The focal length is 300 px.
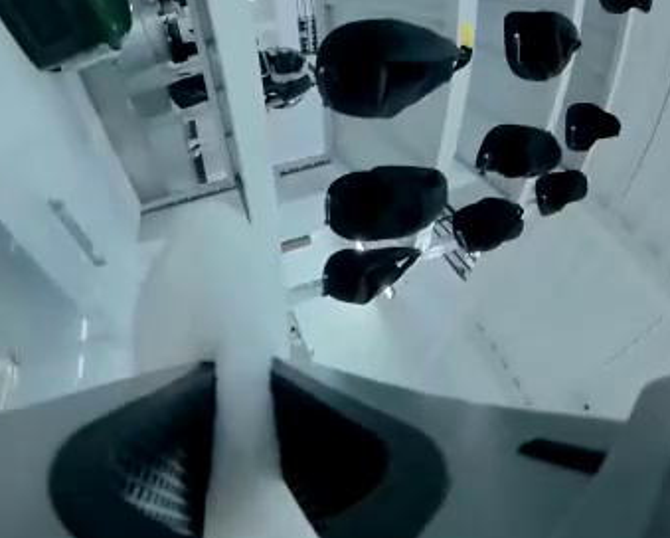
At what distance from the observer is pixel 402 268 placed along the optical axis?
80.9 cm

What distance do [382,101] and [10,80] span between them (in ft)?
2.179

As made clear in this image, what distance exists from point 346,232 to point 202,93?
256.9 cm

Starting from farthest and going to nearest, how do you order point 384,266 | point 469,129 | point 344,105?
point 469,129
point 384,266
point 344,105

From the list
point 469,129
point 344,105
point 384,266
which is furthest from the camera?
point 469,129

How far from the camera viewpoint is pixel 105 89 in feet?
2.084

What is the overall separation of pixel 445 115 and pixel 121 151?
100.2cm

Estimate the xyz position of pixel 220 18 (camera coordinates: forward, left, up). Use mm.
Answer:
(262, 119, 300)

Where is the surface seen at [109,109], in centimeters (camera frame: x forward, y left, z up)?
(68.6, 70.6, 51.1)

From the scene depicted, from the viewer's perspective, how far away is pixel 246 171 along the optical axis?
0.442 metres

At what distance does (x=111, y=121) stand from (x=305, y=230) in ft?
2.839

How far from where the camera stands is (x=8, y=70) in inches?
9.81

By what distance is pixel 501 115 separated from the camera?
0.881 metres

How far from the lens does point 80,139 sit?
542 mm

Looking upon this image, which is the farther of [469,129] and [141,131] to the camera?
[469,129]

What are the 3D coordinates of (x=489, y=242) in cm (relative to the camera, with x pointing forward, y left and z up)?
(88.0, -44.9, 6.5)

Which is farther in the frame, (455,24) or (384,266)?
(384,266)

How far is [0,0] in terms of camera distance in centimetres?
17.3

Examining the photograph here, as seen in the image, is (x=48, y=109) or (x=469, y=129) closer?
(x=48, y=109)

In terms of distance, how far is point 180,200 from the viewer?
103.7 cm

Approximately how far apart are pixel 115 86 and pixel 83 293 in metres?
0.675

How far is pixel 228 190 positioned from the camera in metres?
1.097

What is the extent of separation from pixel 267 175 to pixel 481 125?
871mm
